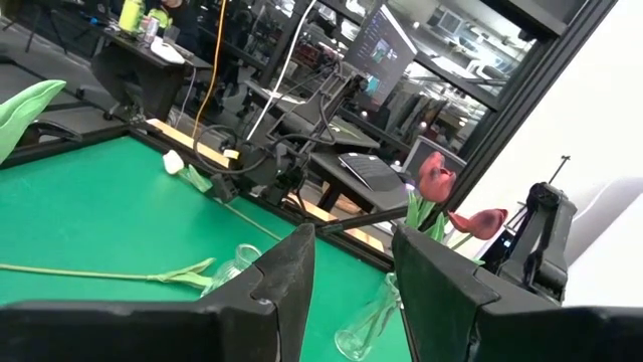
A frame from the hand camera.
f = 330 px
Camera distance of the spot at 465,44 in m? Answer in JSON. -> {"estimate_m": 3.37}
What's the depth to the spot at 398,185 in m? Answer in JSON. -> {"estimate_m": 1.40}
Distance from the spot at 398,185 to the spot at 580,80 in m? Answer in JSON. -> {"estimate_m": 2.71}
